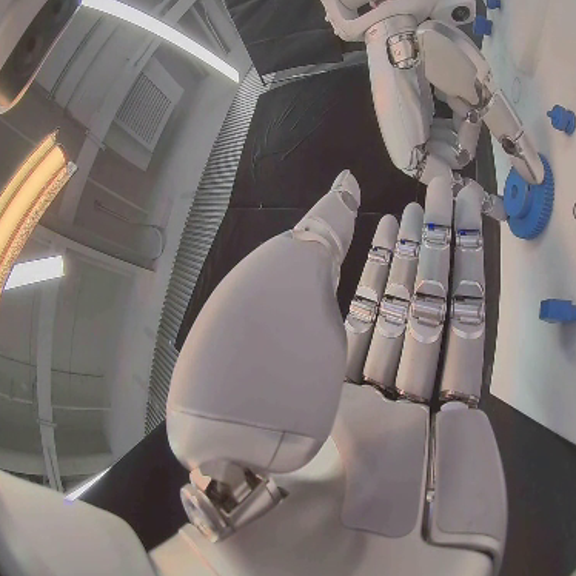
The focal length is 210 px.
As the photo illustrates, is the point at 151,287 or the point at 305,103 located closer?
the point at 305,103

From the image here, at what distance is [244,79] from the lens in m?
1.521

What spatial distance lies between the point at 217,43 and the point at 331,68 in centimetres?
169.7

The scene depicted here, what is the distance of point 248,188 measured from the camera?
1117 millimetres

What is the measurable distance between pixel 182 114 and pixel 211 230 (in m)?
1.231

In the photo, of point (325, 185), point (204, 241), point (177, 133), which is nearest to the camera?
point (325, 185)

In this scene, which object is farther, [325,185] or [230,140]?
[230,140]

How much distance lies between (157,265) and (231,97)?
131.7 centimetres

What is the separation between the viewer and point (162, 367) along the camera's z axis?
4.344 ft

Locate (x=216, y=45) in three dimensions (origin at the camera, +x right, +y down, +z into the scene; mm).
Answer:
(-899, -2102, 1621)

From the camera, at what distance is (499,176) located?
0.531ft

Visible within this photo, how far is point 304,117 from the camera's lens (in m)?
0.965

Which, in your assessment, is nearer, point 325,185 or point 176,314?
point 325,185

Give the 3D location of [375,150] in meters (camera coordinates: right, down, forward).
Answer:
(0.344, -0.448, 0.710)

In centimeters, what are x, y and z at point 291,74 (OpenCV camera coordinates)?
(-1.5, -114.7, 110.6)

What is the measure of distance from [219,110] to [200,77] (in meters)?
0.584

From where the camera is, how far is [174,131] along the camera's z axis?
1.594 m

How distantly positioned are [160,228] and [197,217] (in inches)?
17.28

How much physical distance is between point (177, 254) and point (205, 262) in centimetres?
41.6

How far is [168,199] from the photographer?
5.116ft

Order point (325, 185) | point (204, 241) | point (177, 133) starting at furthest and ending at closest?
point (177, 133) > point (204, 241) > point (325, 185)

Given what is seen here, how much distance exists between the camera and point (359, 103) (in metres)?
0.785

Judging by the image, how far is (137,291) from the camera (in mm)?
1509
